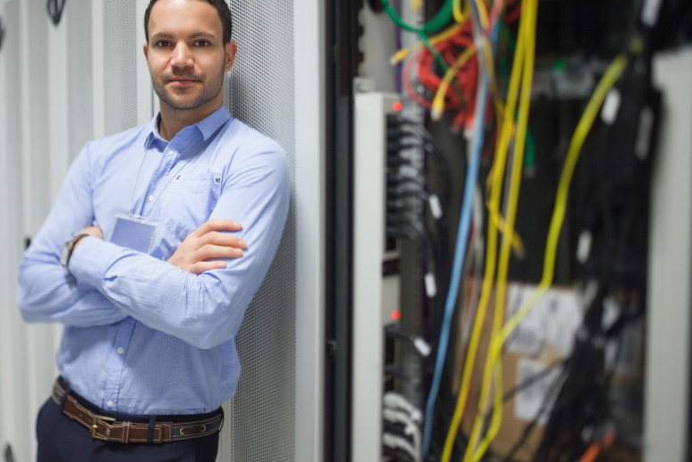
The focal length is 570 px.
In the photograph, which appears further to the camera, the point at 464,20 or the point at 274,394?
the point at 274,394

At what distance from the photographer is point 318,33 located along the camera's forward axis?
3.72ft

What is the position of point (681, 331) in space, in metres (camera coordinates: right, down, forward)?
(0.45, 0.14, 0.80)

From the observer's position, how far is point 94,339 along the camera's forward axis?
1361 mm

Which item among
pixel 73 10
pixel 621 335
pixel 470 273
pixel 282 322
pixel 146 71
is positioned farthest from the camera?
pixel 73 10

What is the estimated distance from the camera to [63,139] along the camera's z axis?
6.44 ft

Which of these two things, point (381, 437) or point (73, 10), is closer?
point (381, 437)

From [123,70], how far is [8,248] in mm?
1209

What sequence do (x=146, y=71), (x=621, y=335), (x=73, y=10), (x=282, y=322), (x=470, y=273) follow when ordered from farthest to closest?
(x=73, y=10) → (x=146, y=71) → (x=282, y=322) → (x=470, y=273) → (x=621, y=335)

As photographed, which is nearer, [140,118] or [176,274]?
[176,274]

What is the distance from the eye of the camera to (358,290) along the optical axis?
1.17 metres

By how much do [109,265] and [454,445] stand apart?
2.54 ft

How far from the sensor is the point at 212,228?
44.7 inches

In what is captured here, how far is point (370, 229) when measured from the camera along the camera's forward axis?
1.13 metres

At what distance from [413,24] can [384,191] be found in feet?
1.13

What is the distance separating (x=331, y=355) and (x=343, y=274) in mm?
177

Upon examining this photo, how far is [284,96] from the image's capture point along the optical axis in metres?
1.24

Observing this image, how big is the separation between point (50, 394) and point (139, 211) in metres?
1.16

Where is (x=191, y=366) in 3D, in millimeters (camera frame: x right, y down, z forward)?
(-342, 298, 1270)

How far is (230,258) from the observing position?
1114mm

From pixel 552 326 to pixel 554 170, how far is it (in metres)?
0.25

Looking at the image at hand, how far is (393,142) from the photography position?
3.67 feet

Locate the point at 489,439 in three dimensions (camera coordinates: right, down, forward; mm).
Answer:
(249, 363, 1025)
